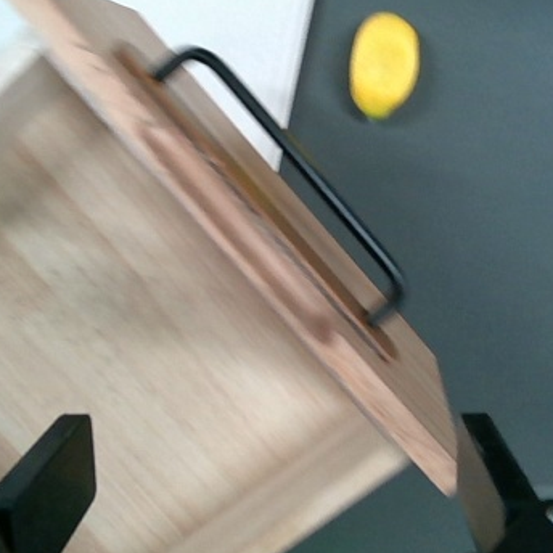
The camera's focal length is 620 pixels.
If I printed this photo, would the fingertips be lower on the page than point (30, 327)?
yep

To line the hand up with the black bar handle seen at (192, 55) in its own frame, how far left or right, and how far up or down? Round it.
left 0.05 m; up 0.11 m

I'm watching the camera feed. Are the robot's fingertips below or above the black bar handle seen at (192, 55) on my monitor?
below

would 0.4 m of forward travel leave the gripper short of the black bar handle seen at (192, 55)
nope

